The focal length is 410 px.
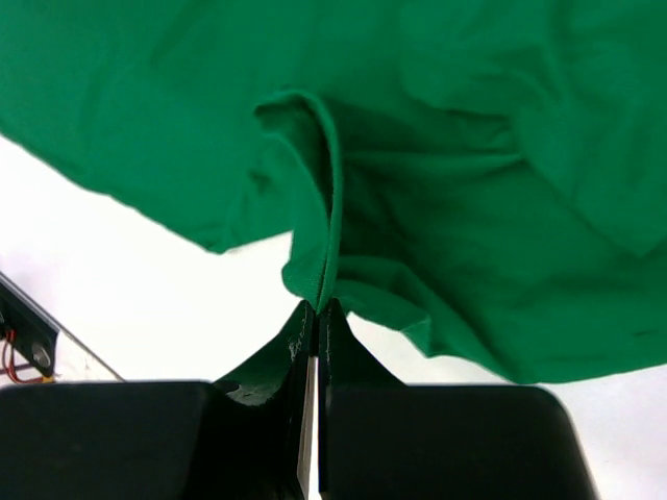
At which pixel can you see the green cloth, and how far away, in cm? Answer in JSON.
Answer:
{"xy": [469, 156], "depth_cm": 18.7}

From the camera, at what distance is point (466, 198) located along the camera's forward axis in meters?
0.198

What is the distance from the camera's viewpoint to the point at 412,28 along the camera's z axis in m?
0.172

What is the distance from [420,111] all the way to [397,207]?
0.048 metres

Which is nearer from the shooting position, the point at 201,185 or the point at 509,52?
the point at 509,52

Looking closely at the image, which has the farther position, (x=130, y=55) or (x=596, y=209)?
(x=130, y=55)

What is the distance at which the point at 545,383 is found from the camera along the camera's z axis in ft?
0.678

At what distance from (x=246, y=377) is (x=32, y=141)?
0.387 metres

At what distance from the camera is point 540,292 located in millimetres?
197

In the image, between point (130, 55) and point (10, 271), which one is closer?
point (130, 55)

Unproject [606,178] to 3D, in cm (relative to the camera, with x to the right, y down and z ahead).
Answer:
(11.2, -3.1, 16.9)

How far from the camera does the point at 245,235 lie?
0.267 metres

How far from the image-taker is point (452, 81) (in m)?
0.165

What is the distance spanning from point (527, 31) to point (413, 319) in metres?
0.127

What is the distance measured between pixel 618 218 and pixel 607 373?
0.248ft

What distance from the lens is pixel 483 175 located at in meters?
0.190

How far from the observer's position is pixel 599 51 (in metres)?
0.155

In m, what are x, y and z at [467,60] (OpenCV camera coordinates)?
(0.051, -0.075, 0.159)
